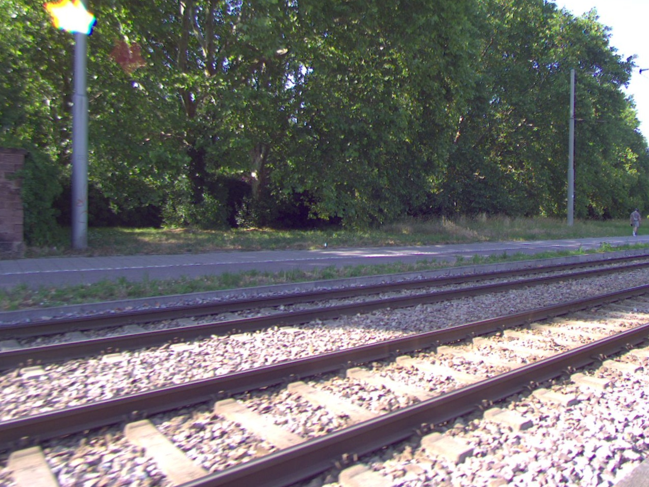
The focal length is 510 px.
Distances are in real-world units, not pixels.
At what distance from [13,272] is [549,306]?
9.15 metres

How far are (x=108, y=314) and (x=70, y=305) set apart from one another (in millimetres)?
505

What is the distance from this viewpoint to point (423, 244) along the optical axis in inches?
703

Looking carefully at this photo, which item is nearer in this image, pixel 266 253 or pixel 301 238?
pixel 266 253

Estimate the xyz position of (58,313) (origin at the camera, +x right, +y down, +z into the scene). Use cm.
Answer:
(-357, 90, 712)

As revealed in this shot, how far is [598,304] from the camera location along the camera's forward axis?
811cm

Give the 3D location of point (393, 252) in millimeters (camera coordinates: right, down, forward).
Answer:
(2002, 258, 14576)

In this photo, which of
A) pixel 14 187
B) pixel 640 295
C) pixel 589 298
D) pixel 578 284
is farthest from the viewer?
pixel 14 187

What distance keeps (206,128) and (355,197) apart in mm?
7116

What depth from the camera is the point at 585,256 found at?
53.9ft

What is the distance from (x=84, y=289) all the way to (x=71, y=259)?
426 centimetres

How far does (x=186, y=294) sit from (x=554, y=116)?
1562 inches

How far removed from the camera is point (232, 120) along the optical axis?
17896mm

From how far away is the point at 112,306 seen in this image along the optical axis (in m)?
7.52

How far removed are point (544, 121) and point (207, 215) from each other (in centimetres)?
2921

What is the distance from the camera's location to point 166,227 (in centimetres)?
2076

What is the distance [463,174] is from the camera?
3543 centimetres

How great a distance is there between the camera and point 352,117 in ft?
59.2

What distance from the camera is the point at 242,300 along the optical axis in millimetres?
7577

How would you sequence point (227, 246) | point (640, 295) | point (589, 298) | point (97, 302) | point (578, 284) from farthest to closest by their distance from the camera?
point (227, 246) > point (578, 284) > point (640, 295) > point (589, 298) > point (97, 302)

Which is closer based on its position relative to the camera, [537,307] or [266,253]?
[537,307]

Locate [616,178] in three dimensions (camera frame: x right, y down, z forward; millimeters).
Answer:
(37511, -8032, 62646)

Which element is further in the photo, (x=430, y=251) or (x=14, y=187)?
(x=430, y=251)
